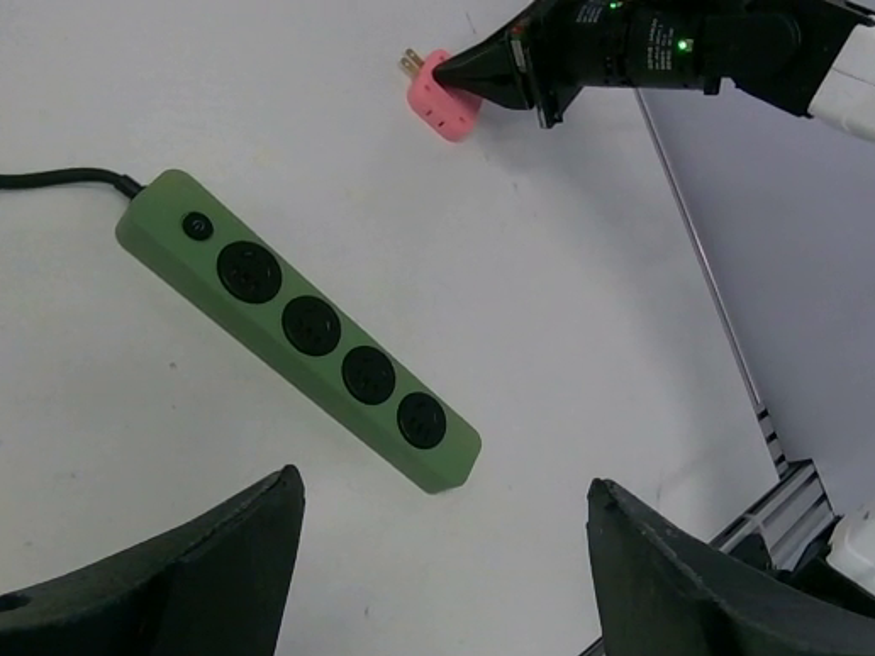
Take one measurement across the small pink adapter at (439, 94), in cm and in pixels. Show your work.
Physical size ≈ 8.2 cm
Endpoints: (407, 50), (468, 133)
Apparent size = √((468 − 407)² + (133 − 50)²) = 103 px
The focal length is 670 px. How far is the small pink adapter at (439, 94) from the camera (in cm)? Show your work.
Depth = focal length × physical size / apparent size = 670 × 8.2 / 103 = 53.3 cm
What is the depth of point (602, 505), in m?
0.134
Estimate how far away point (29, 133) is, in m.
0.340
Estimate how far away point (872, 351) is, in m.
0.730
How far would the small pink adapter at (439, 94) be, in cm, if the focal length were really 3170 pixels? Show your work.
Depth = focal length × physical size / apparent size = 3170 × 8.2 / 103 = 252.4 cm
